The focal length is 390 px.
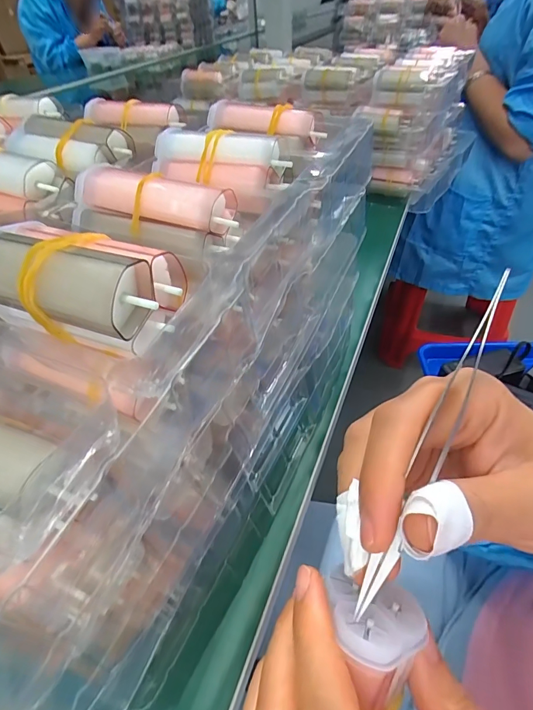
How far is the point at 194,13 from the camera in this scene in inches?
65.30

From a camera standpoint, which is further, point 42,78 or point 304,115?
point 42,78

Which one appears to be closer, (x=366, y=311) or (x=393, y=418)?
(x=393, y=418)

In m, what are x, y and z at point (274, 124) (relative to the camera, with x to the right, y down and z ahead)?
(0.004, -0.123, 0.209)

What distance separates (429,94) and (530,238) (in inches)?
25.33

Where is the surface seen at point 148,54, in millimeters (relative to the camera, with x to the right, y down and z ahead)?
(-451, -1153, 1506)

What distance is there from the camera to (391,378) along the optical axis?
119.4 centimetres

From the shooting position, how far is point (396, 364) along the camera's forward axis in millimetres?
1200

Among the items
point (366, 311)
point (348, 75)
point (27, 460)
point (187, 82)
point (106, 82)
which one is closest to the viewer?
point (27, 460)

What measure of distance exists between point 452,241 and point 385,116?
1.834ft

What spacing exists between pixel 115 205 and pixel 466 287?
103.4 cm

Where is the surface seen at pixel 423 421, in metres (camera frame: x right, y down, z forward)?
(0.053, 0.023, 0.133)

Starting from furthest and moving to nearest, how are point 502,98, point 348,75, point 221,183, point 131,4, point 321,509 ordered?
point 131,4
point 502,98
point 348,75
point 321,509
point 221,183

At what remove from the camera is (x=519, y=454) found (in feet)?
0.471

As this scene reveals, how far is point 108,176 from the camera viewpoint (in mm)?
165

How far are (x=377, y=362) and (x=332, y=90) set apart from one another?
33.08 inches

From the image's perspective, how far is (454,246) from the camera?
937mm

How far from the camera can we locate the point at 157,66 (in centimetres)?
153.4

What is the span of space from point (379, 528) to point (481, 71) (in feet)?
3.331

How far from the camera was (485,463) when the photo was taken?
0.478 feet

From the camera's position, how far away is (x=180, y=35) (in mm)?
1650

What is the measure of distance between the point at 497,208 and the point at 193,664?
1.000 metres
